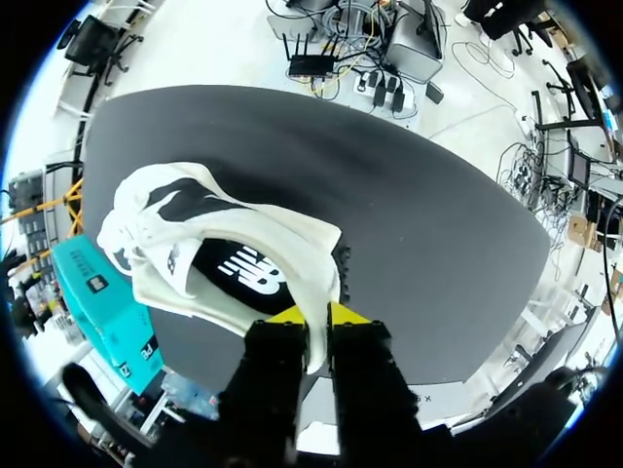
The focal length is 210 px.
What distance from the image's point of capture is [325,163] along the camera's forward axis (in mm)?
225

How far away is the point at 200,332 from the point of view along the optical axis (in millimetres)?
315

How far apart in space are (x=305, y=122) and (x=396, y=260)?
0.20m

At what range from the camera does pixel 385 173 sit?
22.1 centimetres

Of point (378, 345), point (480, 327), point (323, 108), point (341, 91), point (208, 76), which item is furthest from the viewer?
point (208, 76)

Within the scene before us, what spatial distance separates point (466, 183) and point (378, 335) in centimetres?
24.2

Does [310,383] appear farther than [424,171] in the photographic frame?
Yes

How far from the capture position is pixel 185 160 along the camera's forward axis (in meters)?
0.24

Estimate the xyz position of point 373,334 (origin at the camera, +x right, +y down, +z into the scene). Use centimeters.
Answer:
(2.4, 4.5, 7.7)

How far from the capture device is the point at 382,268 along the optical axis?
249 millimetres

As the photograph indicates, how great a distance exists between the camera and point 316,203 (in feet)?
0.78

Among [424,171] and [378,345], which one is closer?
[378,345]

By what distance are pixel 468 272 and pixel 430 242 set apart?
0.306 ft

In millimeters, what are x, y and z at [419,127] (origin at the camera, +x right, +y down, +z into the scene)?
(515, -510, 842)

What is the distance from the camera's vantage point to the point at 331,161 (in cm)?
22.4

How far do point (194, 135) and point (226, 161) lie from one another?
0.239 feet

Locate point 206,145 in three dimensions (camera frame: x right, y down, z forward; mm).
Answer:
(-147, -112, 232)

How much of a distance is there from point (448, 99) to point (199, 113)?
46.30 inches

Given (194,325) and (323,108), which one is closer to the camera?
(323,108)

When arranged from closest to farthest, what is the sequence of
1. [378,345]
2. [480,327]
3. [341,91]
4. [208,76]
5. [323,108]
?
[378,345]
[323,108]
[480,327]
[341,91]
[208,76]

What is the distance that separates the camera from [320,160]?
22.5cm

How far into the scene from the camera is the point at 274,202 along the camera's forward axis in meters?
0.24

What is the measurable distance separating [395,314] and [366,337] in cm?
22.3
